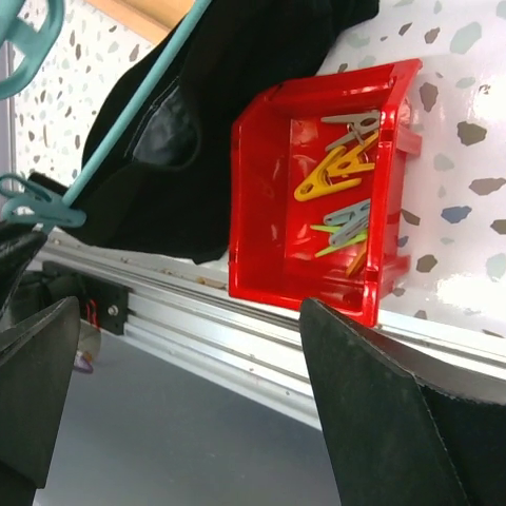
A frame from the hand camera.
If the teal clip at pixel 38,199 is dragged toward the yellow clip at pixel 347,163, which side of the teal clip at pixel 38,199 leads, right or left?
Right

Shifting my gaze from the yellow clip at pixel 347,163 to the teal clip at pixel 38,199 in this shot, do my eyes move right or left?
Left

